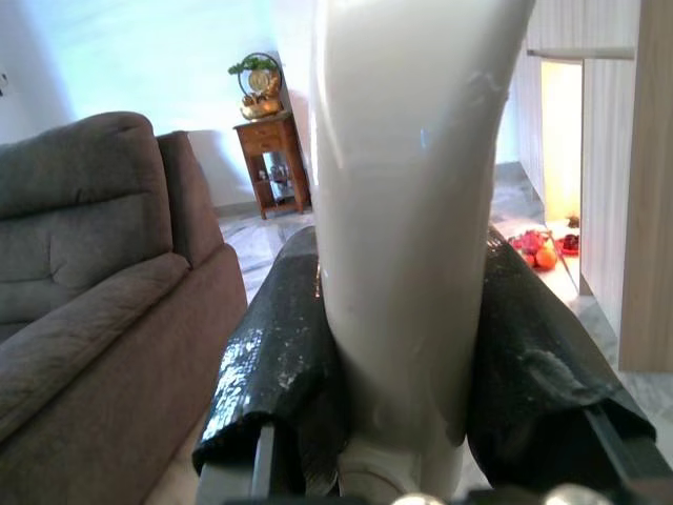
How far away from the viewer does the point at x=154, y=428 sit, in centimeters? About 94.1 cm.
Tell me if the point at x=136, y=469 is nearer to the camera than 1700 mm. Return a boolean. True
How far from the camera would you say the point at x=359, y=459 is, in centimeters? About 6.3 cm.
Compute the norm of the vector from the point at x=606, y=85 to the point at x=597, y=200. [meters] About 0.297 m.
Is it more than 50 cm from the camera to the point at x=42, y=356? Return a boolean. True
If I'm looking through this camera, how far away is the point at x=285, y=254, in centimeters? About 7.4 cm.
